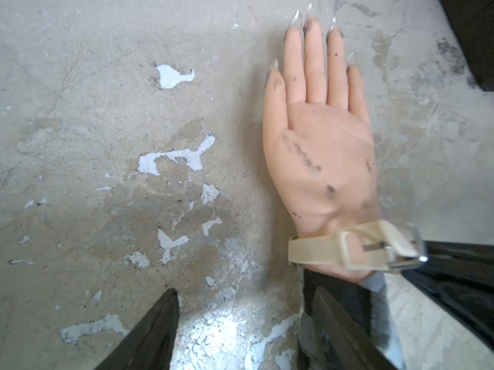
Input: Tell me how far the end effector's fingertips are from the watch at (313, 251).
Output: It measures 48mm.
